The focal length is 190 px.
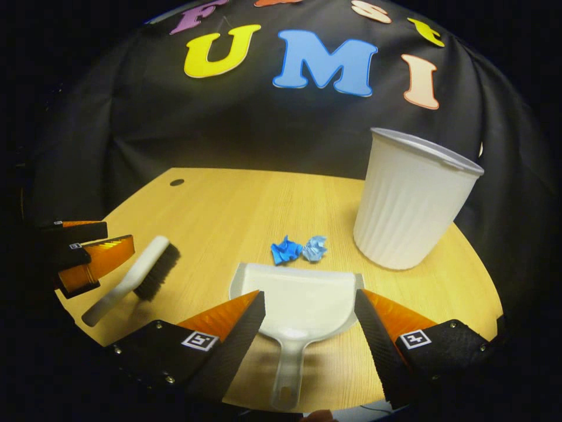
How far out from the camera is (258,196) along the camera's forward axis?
1.432 feet

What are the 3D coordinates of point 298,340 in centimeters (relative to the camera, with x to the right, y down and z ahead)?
(1.4, 16.2, 16.9)

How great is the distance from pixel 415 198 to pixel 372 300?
0.479 feet

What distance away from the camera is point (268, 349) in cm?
16.6

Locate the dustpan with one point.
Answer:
(298, 293)

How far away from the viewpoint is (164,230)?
31.2 centimetres

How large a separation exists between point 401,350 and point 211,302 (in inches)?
8.67

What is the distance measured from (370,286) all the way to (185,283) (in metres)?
0.267

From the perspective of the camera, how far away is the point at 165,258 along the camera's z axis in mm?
259

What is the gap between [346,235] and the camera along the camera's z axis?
13.45 inches

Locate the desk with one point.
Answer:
(222, 199)

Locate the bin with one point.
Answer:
(412, 199)

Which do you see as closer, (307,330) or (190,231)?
(307,330)

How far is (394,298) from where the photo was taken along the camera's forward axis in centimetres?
22.1

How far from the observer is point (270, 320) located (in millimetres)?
190

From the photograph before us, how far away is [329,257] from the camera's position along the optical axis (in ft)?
0.952

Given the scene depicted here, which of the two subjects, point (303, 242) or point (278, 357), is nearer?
point (278, 357)

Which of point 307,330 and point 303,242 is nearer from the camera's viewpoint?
point 307,330

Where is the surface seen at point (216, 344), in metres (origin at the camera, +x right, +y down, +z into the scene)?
(-0.033, 0.066, 0.063)

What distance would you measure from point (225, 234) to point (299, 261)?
135 mm
